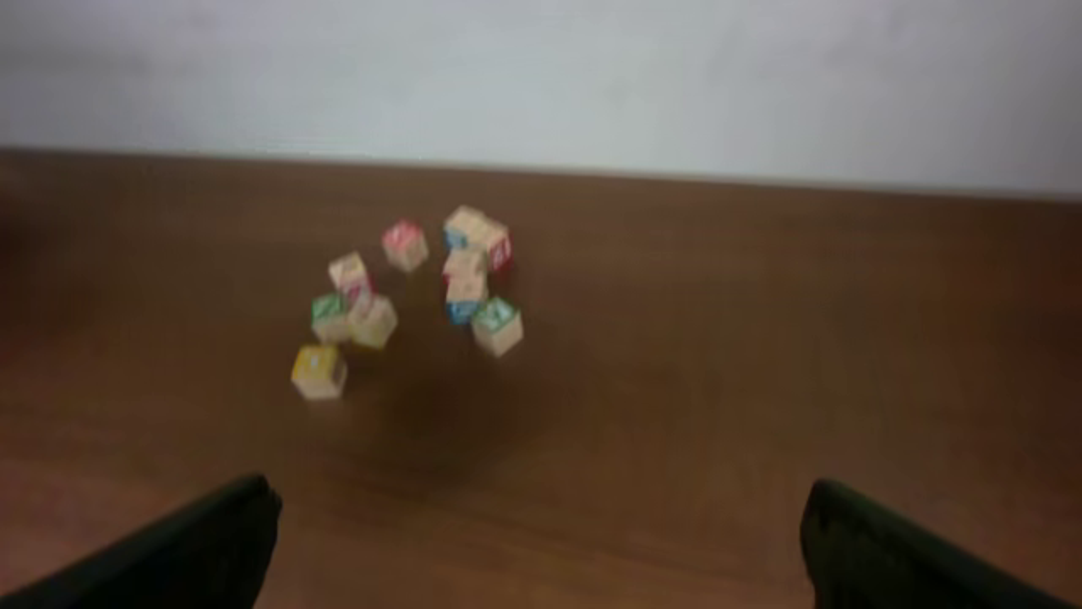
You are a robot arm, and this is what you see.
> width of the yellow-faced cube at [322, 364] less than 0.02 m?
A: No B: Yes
A: No
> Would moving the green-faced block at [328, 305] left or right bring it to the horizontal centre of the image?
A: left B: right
B: right
